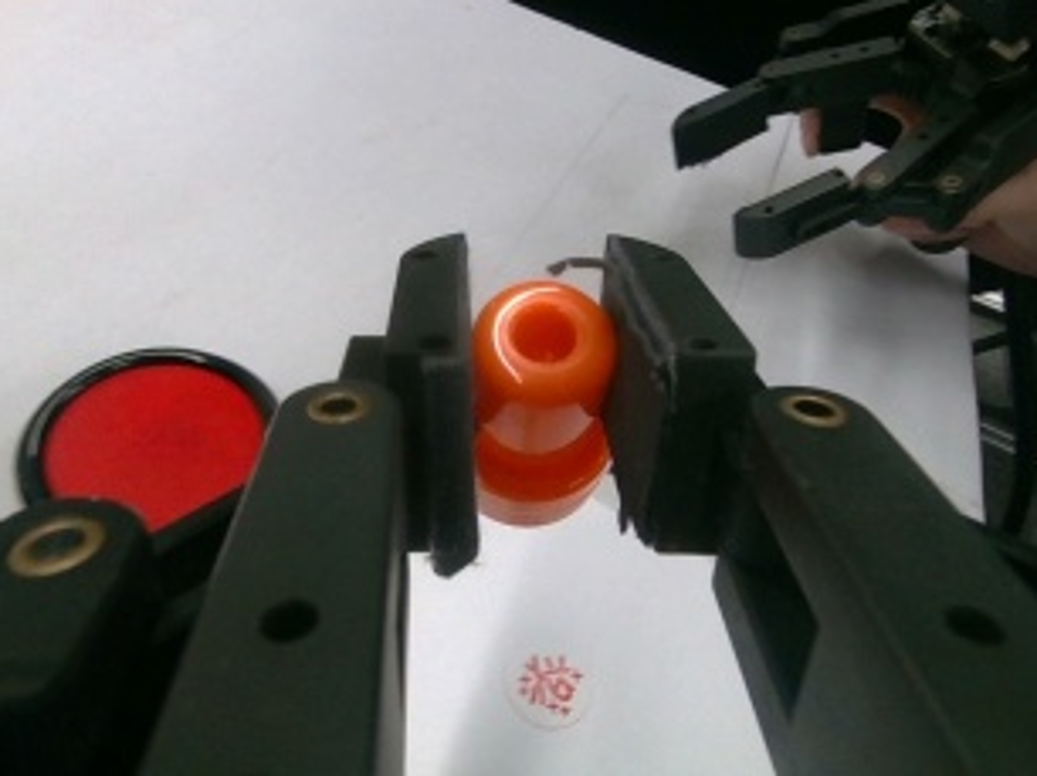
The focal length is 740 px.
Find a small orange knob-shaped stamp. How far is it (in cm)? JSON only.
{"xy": [540, 327], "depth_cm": 10.5}
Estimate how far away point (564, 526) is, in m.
0.222
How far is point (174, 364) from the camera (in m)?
0.216
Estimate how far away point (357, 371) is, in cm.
9.1
